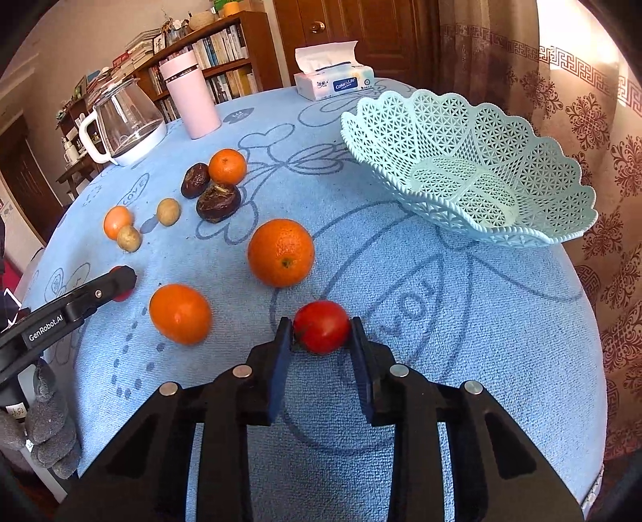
In terms of distance to the camera, which is greater: the round table at pixel (502, 341) or the pale blue lattice basket at pixel (474, 169)?
the pale blue lattice basket
Is pixel (145, 98) more distant from the camera than 24cm?
yes
How much deeper does pixel (426, 225) sit in the image than the smaller red tomato at pixel (322, 326)? Give it in cm.
about 5.3cm
From this vantage point, how far off is pixel (370, 211)? Give it in cm.
about 17.8cm
What distance separates pixel (512, 208) from the camera? Give it in cm.
about 15.8cm
pixel (192, 242) or pixel (455, 355) nearer to camera
pixel (455, 355)
Find the distance between pixel (182, 307) and the camera. Give it in cm.
about 11.9cm
